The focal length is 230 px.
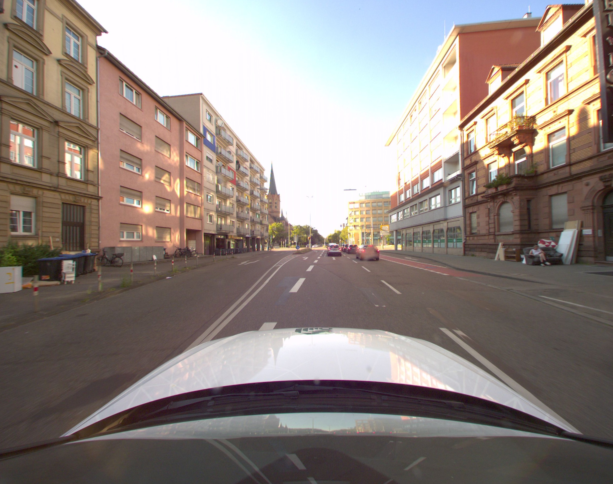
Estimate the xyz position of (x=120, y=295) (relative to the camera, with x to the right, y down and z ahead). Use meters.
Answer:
(-6.51, 1.86, 7.84)

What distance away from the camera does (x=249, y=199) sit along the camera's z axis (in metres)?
48.1

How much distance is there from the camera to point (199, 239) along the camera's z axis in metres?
28.9

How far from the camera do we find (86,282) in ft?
33.2

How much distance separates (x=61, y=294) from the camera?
774 cm

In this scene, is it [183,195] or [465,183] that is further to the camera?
[183,195]

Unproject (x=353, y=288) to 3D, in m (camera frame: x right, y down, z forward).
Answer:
(1.42, 1.54, 7.54)

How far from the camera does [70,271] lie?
10154 mm

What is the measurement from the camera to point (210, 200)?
106 ft

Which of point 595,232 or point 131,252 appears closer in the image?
point 595,232

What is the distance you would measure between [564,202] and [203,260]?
2770 centimetres

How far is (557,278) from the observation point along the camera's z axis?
343 inches

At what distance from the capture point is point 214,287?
863 cm

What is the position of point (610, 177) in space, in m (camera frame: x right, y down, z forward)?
(14.30, -2.97, 10.95)

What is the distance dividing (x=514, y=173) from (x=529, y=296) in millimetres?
15072

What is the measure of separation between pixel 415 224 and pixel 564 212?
69.7ft

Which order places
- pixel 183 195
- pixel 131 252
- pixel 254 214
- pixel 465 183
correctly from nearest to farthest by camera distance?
pixel 131 252, pixel 465 183, pixel 183 195, pixel 254 214

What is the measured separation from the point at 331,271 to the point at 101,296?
9252 mm

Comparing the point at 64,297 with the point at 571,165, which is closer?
the point at 64,297

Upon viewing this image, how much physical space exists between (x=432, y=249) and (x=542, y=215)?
606 inches

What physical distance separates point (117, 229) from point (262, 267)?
1219 cm

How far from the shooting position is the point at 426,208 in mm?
31775

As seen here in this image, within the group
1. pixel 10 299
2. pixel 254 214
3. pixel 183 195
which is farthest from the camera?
pixel 254 214
